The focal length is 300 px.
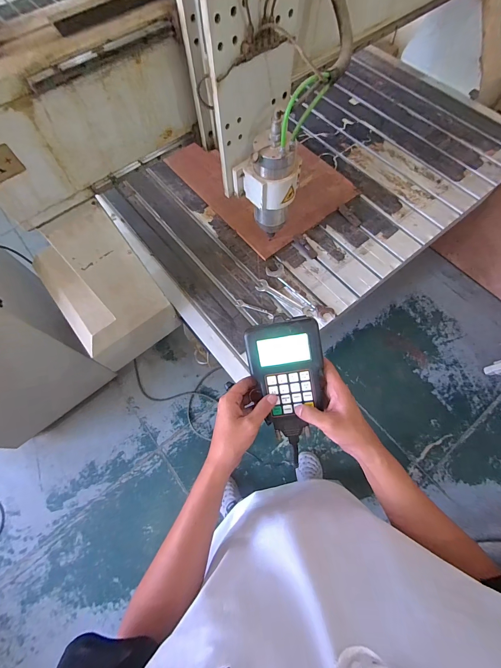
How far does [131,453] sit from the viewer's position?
1440 millimetres

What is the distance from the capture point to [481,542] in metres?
1.232

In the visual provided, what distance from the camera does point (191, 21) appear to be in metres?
0.515

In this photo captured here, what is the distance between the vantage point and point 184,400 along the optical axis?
1518mm

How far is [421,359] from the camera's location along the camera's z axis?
5.223 ft

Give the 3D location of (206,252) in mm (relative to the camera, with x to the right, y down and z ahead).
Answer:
(-144, -268, 978)

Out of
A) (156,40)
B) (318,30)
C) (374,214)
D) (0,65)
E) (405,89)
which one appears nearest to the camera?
(0,65)

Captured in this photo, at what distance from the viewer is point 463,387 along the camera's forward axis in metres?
1.530

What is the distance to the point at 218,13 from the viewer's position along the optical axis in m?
0.468

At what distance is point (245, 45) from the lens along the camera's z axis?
52.3cm

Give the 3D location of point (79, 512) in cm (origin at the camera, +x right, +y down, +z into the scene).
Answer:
(-78.5, 81.9, 136.1)

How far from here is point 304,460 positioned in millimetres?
1366

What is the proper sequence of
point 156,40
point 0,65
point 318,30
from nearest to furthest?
point 0,65 < point 156,40 < point 318,30

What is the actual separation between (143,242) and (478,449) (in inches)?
68.45

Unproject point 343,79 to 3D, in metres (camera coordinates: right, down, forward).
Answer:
(0.398, -1.090, 1.270)

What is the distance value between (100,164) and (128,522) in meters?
1.419

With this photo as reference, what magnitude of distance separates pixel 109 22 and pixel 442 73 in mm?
1390

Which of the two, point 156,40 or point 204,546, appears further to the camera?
point 156,40

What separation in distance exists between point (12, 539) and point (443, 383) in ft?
7.129

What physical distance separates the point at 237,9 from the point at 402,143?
93.7 centimetres

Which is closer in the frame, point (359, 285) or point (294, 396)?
point (294, 396)

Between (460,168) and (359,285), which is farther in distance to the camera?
(460,168)

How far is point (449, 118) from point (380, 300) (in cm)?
84.2
